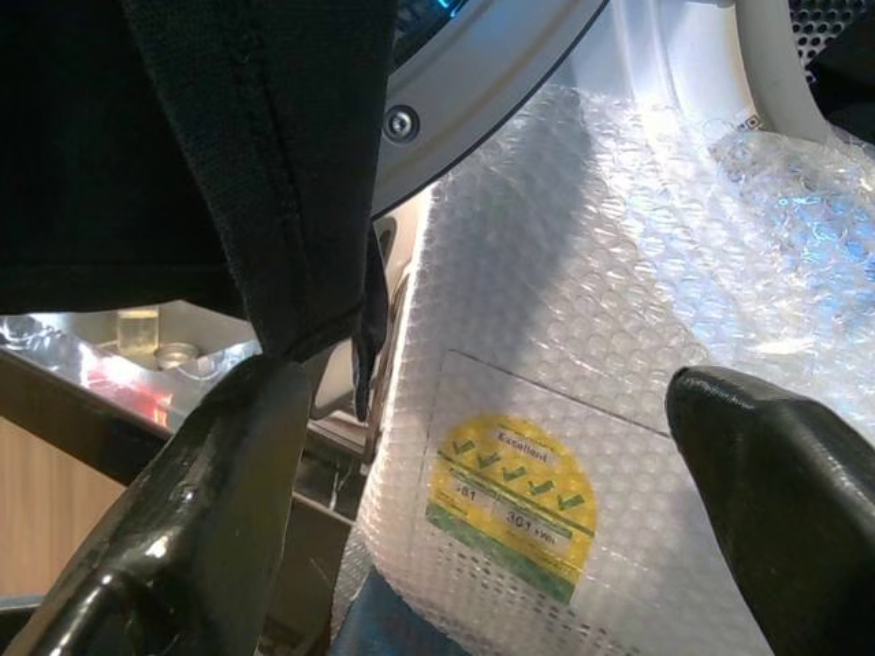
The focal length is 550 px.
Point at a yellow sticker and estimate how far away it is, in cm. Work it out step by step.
Position in the image: (512, 495)
Endpoints: (440, 447), (590, 539)
Size in the image = √((590 - 440)² + (539 - 447)²) = 176 px
Actual size ≈ 8.1 cm
Distance from the camera = focal length · actual size / size in the image = 550 · 8.1 / 176 = 25.3 cm
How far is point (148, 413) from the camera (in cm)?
61.8
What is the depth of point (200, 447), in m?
0.066
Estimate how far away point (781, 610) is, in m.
0.072
